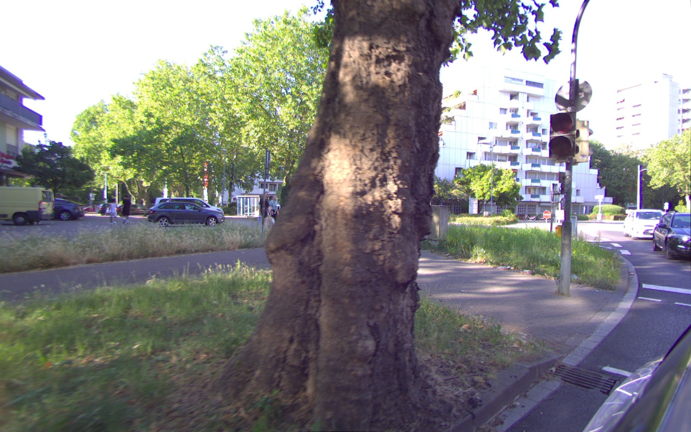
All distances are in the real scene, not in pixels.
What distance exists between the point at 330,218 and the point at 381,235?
13.1m

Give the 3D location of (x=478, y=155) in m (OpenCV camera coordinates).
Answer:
(24.20, -9.51, 62.76)

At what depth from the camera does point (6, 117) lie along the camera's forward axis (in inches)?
1150

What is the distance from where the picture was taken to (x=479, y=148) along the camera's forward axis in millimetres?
62606

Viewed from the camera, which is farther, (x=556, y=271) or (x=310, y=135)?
(x=556, y=271)

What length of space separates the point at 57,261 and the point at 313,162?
729 centimetres

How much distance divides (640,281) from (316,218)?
8540mm

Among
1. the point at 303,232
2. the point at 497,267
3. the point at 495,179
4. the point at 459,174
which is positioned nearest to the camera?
the point at 303,232

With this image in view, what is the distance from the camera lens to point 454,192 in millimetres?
51677

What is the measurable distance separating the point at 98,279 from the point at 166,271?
106 cm

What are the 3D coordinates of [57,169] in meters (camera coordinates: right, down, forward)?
(-23.52, -3.38, 29.59)

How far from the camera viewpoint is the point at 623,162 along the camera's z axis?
3066 inches

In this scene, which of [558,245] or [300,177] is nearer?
[300,177]

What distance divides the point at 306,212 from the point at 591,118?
6.50 meters

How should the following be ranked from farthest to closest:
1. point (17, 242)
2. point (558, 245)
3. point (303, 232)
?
point (558, 245), point (17, 242), point (303, 232)

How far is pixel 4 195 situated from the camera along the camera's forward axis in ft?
67.0

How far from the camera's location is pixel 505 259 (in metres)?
9.32

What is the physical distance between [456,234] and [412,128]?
9.48 metres

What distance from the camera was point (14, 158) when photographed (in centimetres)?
2838

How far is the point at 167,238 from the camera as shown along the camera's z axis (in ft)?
29.6

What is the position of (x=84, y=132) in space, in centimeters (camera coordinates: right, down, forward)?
(-4380, -1306, 6098)

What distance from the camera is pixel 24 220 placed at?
20.9 meters

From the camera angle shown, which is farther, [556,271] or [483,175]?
[483,175]
